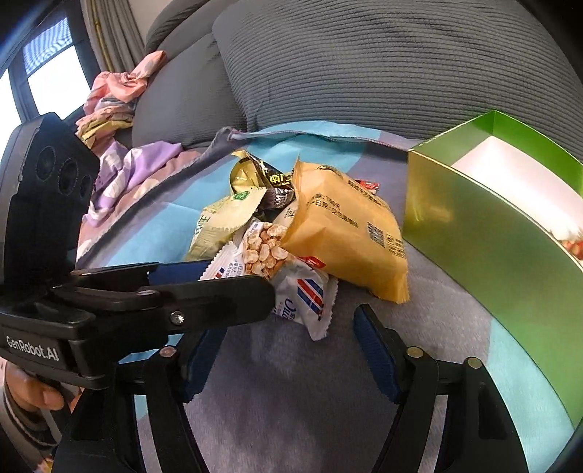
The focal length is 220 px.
dist the spot at pixel column 156, row 184 to the green box @ column 474, row 226? Tell me briefly. About 46.8 centimeters.
In terms of distance to the camera, which is greater: the green box @ column 474, row 226 or the spot at pixel column 144, row 179? Tell me briefly. The spot at pixel column 144, row 179, by depth.
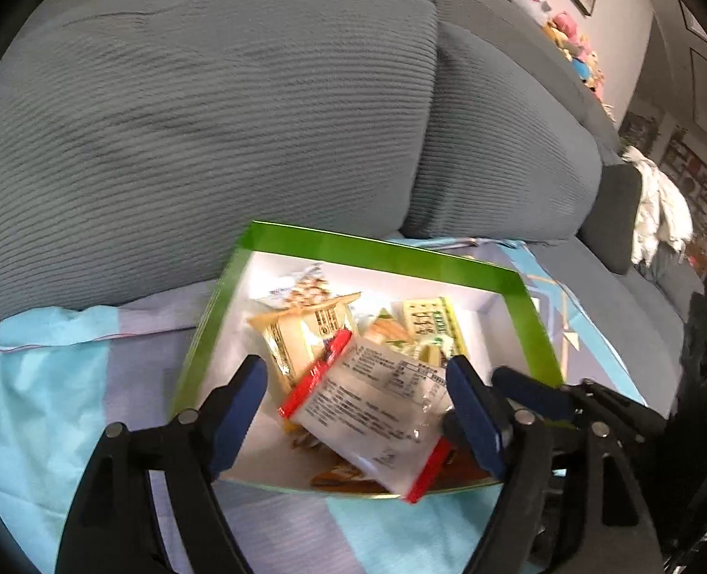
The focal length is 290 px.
dist the spot at pixel column 485, row 121 to the green box @ column 386, row 254? Tell me briefly. About 23.5 centimeters.
In terms of distance to the camera, which is greater: the green box @ column 386, row 254 or the spot at pixel column 191, row 114? Tell me briefly. The green box @ column 386, row 254, by depth.
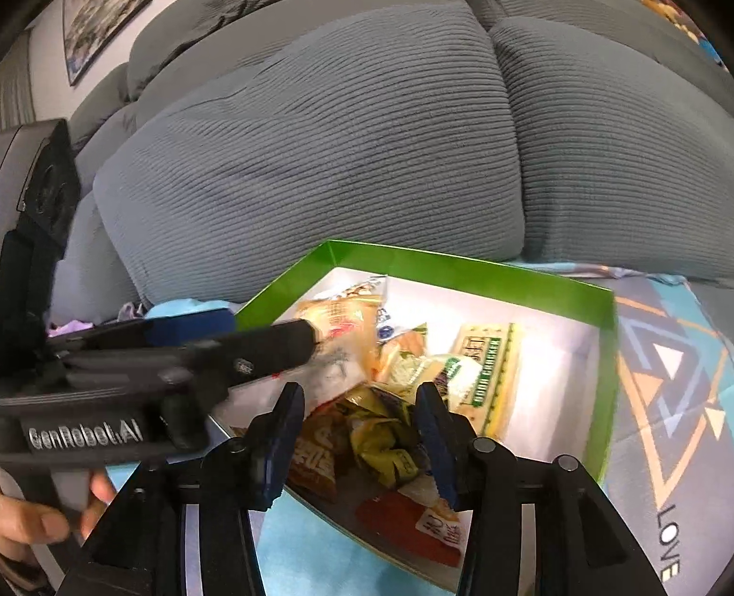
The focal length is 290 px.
dist the box @ column 459, row 269 to the spot at pixel column 562, row 239? Tell me briefly. About 16.2 centimeters.
In terms of distance to the camera, which is greater: the yellow-green packet @ column 382, row 431 or the box @ column 459, row 269? Tell me briefly. The box, by depth.
